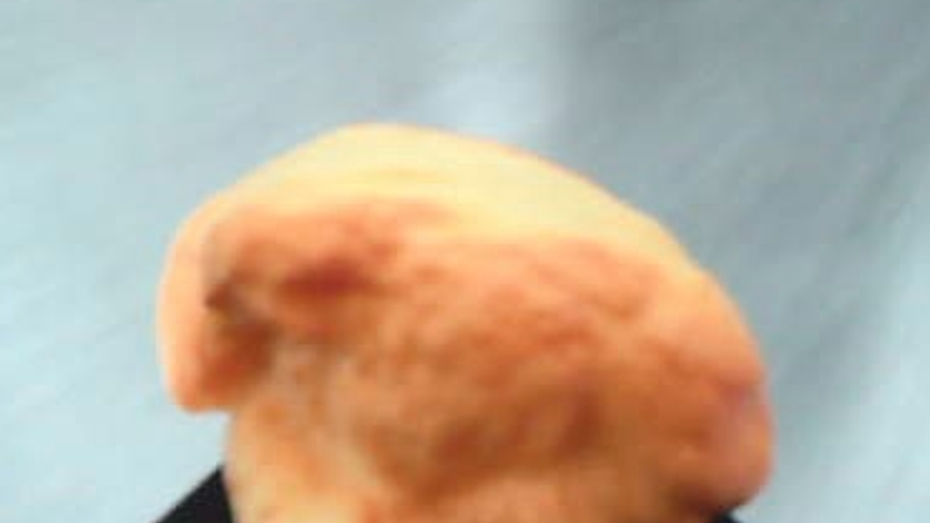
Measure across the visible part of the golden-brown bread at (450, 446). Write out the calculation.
Real span ≈ 4.2 cm
Opposite edges: (227, 446), (770, 446)
Apparent span = 770 − 227 = 543 px
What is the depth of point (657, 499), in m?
0.082
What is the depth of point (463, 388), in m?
0.079
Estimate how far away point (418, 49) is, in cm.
18.5
